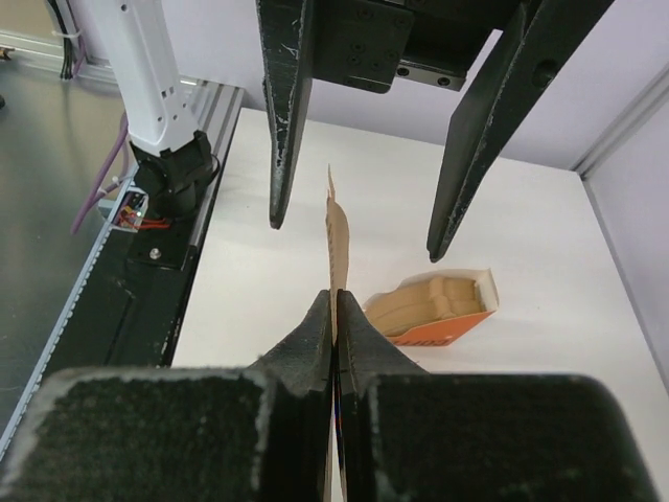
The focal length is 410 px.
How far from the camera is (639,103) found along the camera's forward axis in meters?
0.739

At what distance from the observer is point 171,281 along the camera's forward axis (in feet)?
1.758

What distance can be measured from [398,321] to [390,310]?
0.79 inches

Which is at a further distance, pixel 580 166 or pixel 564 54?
pixel 580 166

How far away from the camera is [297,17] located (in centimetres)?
13.4

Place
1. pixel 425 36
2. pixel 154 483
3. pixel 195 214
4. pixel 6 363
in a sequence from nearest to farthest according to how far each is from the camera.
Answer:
pixel 154 483
pixel 425 36
pixel 6 363
pixel 195 214

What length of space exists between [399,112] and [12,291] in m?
0.684

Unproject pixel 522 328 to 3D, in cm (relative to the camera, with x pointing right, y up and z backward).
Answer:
(27.5, -11.4, -61.1)

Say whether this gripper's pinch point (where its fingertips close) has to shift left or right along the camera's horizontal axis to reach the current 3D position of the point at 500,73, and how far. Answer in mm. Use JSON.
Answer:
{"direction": "right", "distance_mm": 56}

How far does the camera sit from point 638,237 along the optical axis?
2.369 ft

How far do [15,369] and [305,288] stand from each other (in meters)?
0.345

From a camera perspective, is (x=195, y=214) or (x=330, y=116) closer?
(x=195, y=214)

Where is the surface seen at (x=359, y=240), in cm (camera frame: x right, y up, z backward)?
(3.1, 2.1, -64.1)

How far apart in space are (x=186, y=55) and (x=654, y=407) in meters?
0.950

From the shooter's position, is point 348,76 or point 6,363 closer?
point 348,76

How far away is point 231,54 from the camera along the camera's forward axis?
73.2 cm

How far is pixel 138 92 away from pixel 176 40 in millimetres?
382

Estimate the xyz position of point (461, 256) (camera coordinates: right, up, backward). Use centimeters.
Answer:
(19.9, -0.6, -66.5)

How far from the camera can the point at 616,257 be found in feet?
2.482

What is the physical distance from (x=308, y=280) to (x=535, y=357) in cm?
34.7

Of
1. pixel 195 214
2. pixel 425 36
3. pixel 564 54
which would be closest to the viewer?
pixel 564 54

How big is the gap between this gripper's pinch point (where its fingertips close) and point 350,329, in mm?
48

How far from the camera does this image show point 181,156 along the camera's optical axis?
484 millimetres

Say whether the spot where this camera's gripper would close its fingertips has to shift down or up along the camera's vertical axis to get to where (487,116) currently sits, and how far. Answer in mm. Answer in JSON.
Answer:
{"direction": "up", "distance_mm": 65}

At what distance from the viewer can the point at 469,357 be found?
0.567 meters

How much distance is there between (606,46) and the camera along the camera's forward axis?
26.52 inches

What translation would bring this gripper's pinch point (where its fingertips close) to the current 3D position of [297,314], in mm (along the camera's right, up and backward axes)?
(-55, -65, -402)
